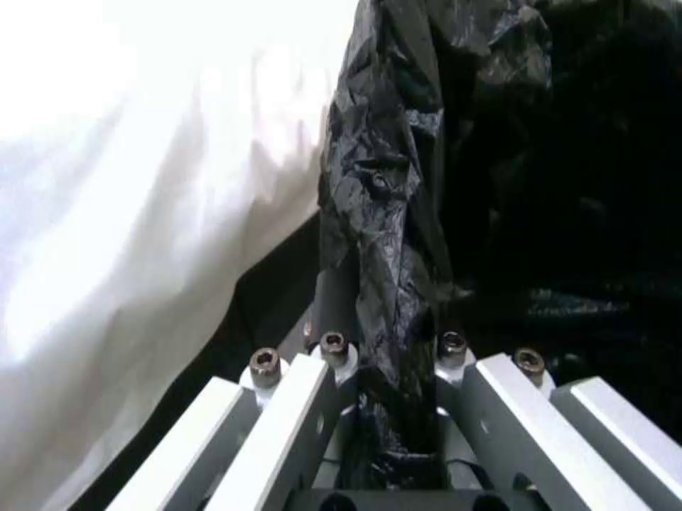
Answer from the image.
1. does the camera sit more than 20 centimetres from the point at (x=284, y=118)
Yes
2. Give the depth of the point at (x=123, y=352) relative to the camera. Roughly is fine.
21 centimetres
3. From this vantage point, how far off is the point at (x=639, y=66)? Roughly is fine.
15 centimetres
4. So how far is the point at (x=111, y=49) from the point at (x=284, y=118)? Roughly is fine.
12 centimetres
5. Is it the point at (x=111, y=49) or the point at (x=564, y=84) that's closer to the camera?
The point at (x=564, y=84)
